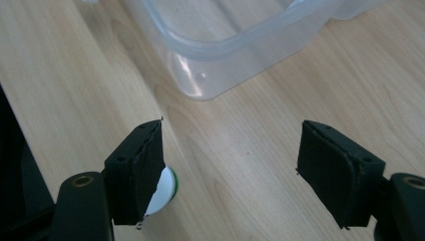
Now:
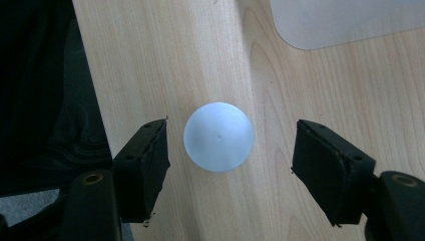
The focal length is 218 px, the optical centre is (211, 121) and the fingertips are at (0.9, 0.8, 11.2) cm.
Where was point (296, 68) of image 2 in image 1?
[206, 115]
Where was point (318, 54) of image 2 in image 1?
[219, 99]
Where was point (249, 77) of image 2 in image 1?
[172, 133]
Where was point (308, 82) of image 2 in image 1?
[219, 121]
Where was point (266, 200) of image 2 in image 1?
[221, 231]
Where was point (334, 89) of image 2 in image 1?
[241, 120]
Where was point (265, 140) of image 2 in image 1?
[202, 179]
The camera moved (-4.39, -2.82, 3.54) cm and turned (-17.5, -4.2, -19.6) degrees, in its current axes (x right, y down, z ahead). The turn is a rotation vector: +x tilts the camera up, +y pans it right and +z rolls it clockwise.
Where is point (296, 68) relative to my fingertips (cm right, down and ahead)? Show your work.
Same point in image 1: (206, 115)
Lens distortion: small
Without the rotation = (206, 115) rotated by (17.5, 4.2, 19.6) degrees = (236, 48)
Shift in x = 236 − 296 = -60 px
Pixels from centre = 236 − 211 = 25 px
Depth = (focal length × move right − pixels from centre × move ahead) / shift = (218 × (-4.39) − 25 × 3.54) / (-60) = (-957.02 − 88.5) / (-60) = -1045.52 / (-60) = 17.4 cm
Right of the camera = (x − centre x) × depth / focal length = (296 − 211) × 17.4 / 218 = 6.8 cm
Down from the camera = (y − centre y) × depth / focal length = (68 − 121) × 17.4 / 218 = -4.2 cm
Offset = (right, down, depth) − fingertips = (6.8, -4.2, 17.4) − (0.9, 0.8, 11.2) = (5.9, -5.0, 6.2) cm
Would the fingertips close on that exact spot? no
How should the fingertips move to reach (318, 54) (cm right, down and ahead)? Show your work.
Same point in image 1: (219, 99)
Lens distortion: small
Without the rotation = (219, 99) rotated by (17.5, 4.2, 19.6) degrees = (256, 36)
Shift in x = 256 − 318 = -62 px
Pixels from centre = 256 − 211 = 45 px
Depth = (focal length × move right − pixels from centre × move ahead) / shift = (218 × (-4.39) − 45 × 3.54) / (-62) = (-957.02 − 159.3) / (-62) = -1116.32 / (-62) = 18.0 cm
Right of the camera = (x − centre x) × depth / focal length = (318 − 211) × 18.0 / 218 = 8.8 cm
Down from the camera = (y − centre y) × depth / focal length = (54 − 121) × 18.0 / 218 = -5.5 cm
Offset = (right, down, depth) − fingertips = (8.8, -5.5, 18.0) − (0.9, 0.8, 11.2) = (7.9, -6.3, 6.8) cm
Would the fingertips close on that exact spot? no
